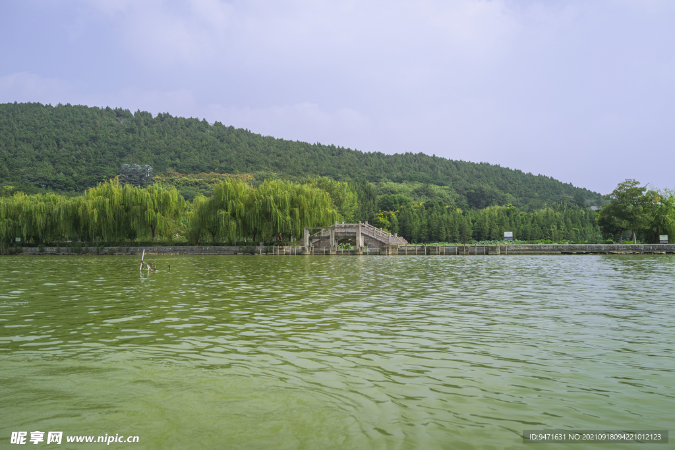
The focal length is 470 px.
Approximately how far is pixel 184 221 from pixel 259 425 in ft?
185

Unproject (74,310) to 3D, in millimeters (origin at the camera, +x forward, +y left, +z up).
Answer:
(11641, 6460, -2102)

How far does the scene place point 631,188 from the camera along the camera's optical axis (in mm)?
49938

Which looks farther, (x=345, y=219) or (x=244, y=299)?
(x=345, y=219)

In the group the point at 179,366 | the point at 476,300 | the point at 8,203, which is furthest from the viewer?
the point at 8,203

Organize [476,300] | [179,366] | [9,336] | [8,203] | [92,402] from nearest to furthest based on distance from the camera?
1. [92,402]
2. [179,366]
3. [9,336]
4. [476,300]
5. [8,203]

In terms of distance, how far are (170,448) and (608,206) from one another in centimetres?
5697

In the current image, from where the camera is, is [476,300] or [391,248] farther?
[391,248]

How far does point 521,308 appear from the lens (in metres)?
11.9

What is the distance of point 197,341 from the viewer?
27.2ft

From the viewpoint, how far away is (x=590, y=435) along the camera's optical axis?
14.7 feet

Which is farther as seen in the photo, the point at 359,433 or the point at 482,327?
the point at 482,327

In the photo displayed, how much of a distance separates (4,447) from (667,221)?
5779 centimetres

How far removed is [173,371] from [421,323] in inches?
207

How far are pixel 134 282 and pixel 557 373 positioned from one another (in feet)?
55.7

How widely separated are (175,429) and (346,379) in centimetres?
225

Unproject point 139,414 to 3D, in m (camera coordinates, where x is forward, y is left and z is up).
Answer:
(4.99, 2.08, -2.00)

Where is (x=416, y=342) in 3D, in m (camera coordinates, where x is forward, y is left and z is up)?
(8.09, -1.35, -2.01)

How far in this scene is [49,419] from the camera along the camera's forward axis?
16.0ft

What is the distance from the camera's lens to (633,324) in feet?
31.6

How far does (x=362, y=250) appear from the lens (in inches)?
1912

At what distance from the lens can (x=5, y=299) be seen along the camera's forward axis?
45.5 ft

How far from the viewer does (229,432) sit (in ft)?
14.9
